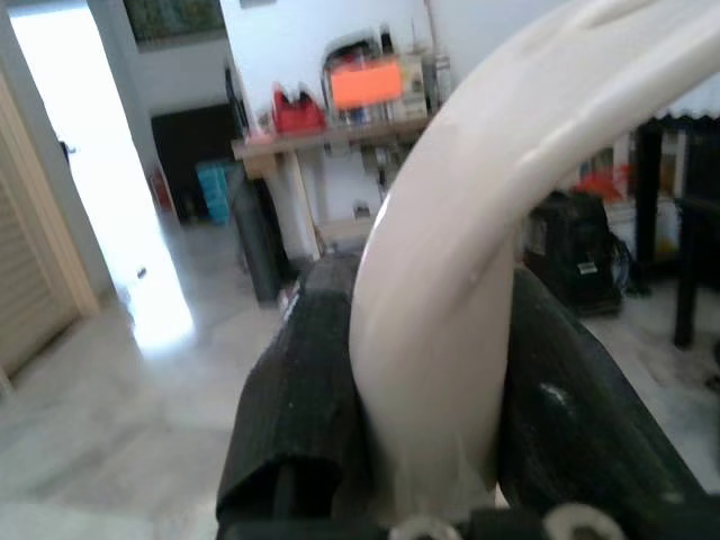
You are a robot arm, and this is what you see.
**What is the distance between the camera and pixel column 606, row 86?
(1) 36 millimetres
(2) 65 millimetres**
(2) 65 millimetres

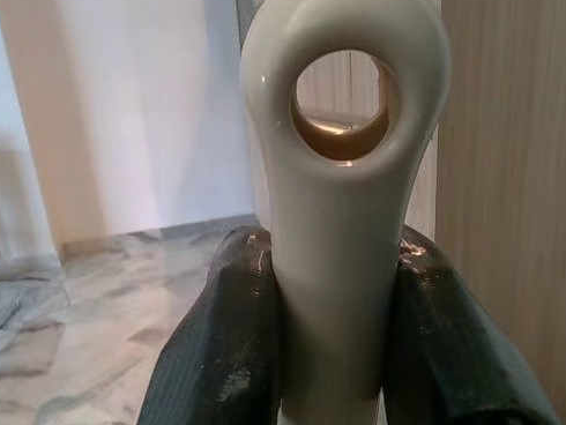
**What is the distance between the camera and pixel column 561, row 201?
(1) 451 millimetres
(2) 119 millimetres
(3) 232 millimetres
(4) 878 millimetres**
(4) 878 millimetres

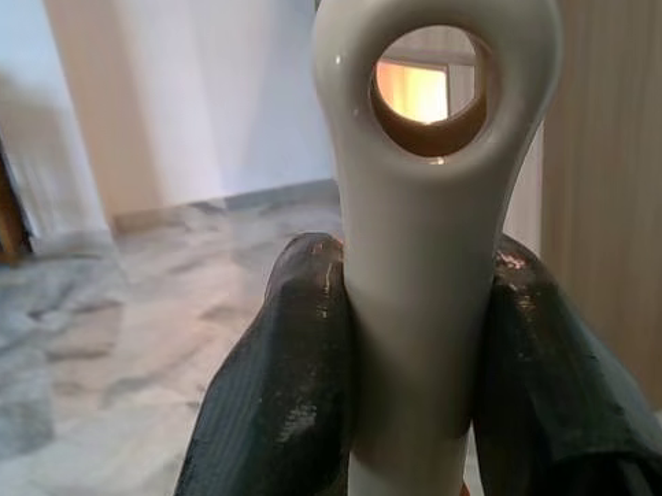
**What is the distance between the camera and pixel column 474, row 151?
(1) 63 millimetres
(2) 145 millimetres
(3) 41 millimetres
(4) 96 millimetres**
(1) 63 millimetres

